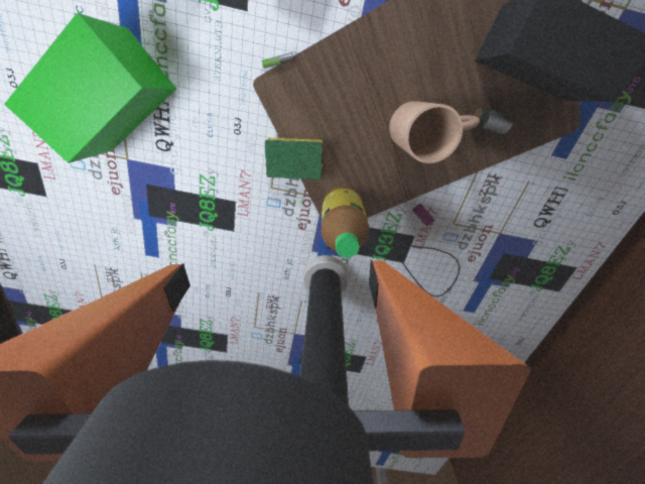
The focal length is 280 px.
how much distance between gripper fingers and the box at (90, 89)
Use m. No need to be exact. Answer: 0.39m
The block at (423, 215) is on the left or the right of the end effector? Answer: Right
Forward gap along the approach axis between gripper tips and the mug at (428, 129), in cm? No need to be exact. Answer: 35cm
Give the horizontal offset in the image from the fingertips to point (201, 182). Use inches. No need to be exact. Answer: Left 7in
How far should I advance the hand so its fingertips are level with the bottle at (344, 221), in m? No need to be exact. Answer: 0.24m
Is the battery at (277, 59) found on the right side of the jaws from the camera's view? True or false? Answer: False
